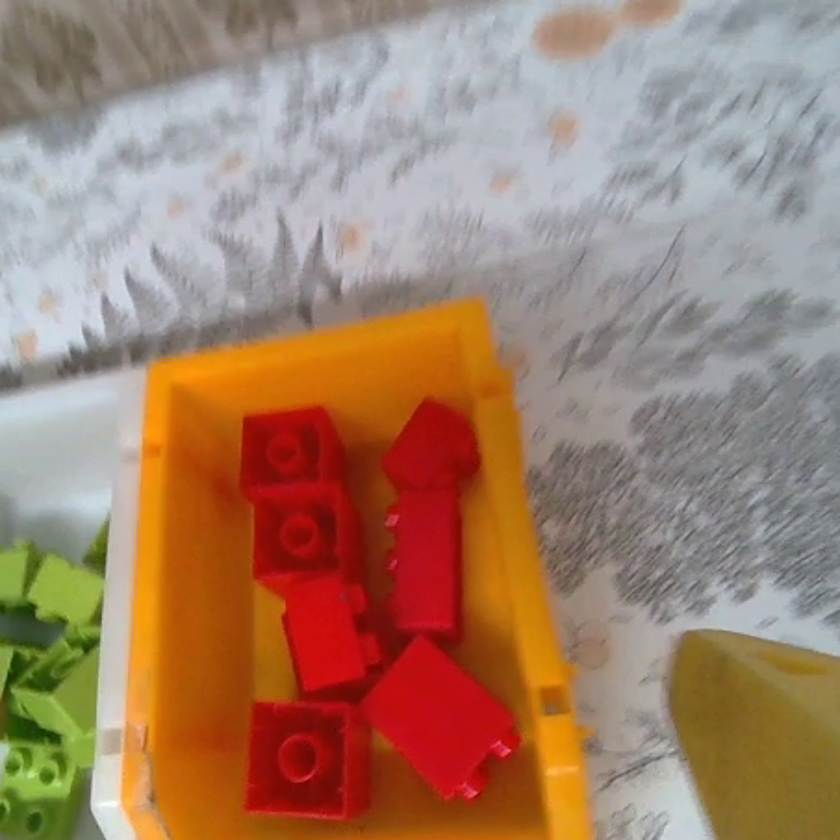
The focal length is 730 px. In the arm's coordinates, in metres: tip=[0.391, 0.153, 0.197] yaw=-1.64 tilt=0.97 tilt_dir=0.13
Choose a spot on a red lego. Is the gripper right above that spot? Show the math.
Red lego: pixel (427, 705)
Spot straight below the gripper: (473, 737)
Error right in the picture ≈ -0.013 m
Error up in the picture ≈ 0.010 m
Picture right, in the arm's axes = (cos(yaw), sin(yaw)) = (cos(-1.64), sin(-1.64)) = (-0.069, -0.998)
Picture up, in the arm's axes = (-sin(yaw), cos(yaw)) = (0.998, -0.069)
Move = error right × picture right + error up × picture up = -0.013 × (-0.069, -0.998) + 0.010 × (0.998, -0.069) = (0.011, 0.012) m
Goal = tip + move = (0.391, 0.153) + (0.011, 0.012) = (0.402, 0.165) m
Length of the move = √(0.011² + 0.012²) = 0.016 m
Lined up (within 0.02 m)? 0.016 < 0.02, so yes
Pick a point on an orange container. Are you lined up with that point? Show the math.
Orange container: pixel (210, 653)
Spot straight below the gripper: (473, 737)
Error right in the picture ≈ -0.080 m
Error up in the picture ≈ 0.028 m
Picture right, in the arm's axes = (cos(yaw), sin(yaw)) = (cos(-1.64), sin(-1.64)) = (-0.069, -0.998)
Picture up, in the arm's axes = (-sin(yaw), cos(yaw)) = (0.998, -0.069)
Move = error right × picture right + error up × picture up = -0.080 × (-0.069, -0.998) + 0.028 × (0.998, -0.069) = (0.033, 0.078) m
Goal = tip + move = (0.391, 0.153) + (0.033, 0.078) = (0.424, 0.231) m
Length of the move = √(0.033² + 0.078²) = 0.085 m
Lined up (within 0.02 m)? 0.085 ≥ 0.02, so no
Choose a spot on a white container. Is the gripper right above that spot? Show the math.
White container: pixel (25, 464)
Spot straight below the gripper: (473, 737)
Error right in the picture ≈ -0.167 m
Error up in the picture ≈ 0.106 m
Picture right, in the arm's axes = (cos(yaw), sin(yaw)) = (cos(-1.64), sin(-1.64)) = (-0.069, -0.998)
Picture up, in the arm's axes = (-sin(yaw), cos(yaw)) = (0.998, -0.069)
Move = error right × picture right + error up × picture up = -0.167 × (-0.069, -0.998) + 0.106 × (0.998, -0.069) = (0.117, 0.159) m
Goal = tip + move = (0.391, 0.153) + (0.117, 0.159) = (0.508, 0.312) m
Length of the move = √(0.117² + 0.159²) = 0.197 m
Lined up (within 0.02 m)? 0.197 ≥ 0.02, so no
